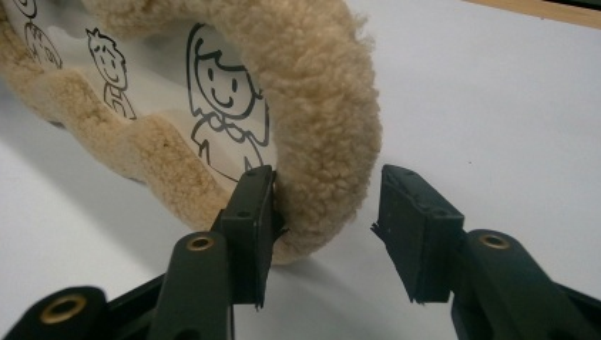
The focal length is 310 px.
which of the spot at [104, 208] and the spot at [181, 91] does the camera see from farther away spot at [104, 208]
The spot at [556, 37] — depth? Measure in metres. 0.284
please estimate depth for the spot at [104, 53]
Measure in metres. 0.155
